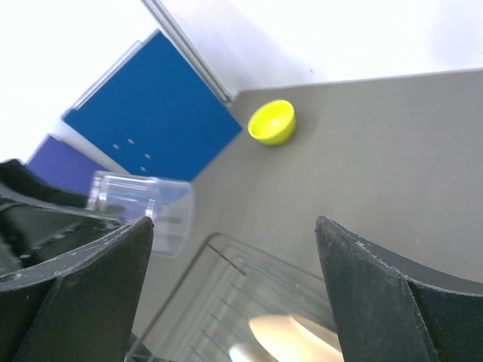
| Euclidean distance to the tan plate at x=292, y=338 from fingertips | 16cm |
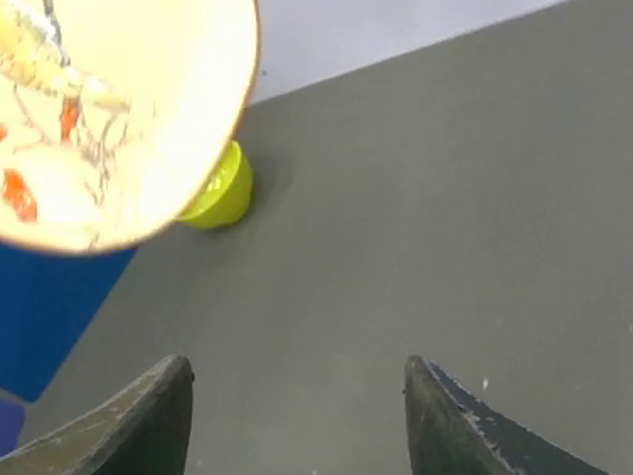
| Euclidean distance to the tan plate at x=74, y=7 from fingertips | 24cm |
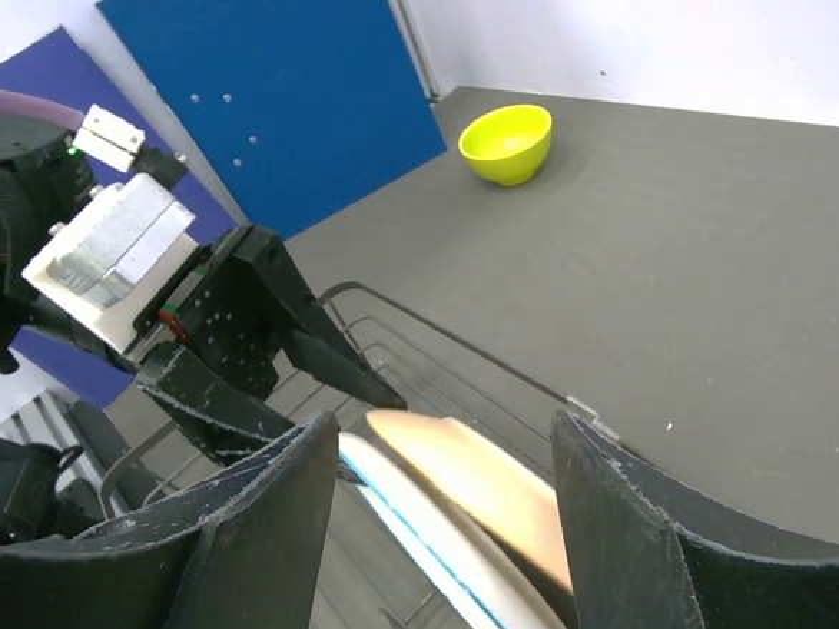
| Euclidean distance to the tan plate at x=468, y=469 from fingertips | 8cm |
